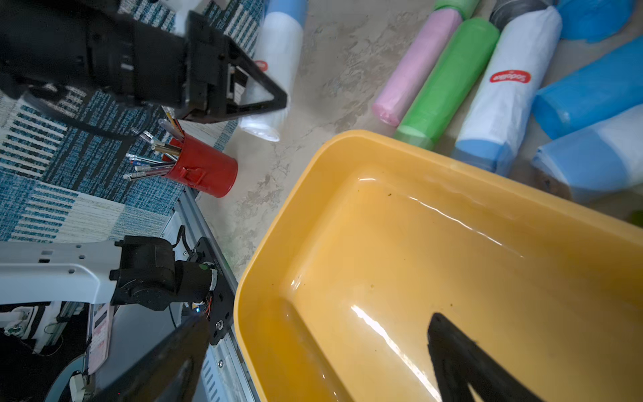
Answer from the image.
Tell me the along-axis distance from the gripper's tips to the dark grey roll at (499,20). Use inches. The dark grey roll at (499,20): 8.8 in.
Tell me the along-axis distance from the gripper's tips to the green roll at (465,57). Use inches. The green roll at (465,57): 8.0 in.
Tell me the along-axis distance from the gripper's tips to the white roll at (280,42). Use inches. The white roll at (280,42): 8.8 in.
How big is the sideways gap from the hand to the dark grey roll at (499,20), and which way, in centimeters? Probably 18.5 cm to the right.
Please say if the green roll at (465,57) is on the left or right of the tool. right
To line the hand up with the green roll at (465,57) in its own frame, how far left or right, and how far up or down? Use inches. It's 5.9 in to the right and 4.2 in up in the gripper's frame.
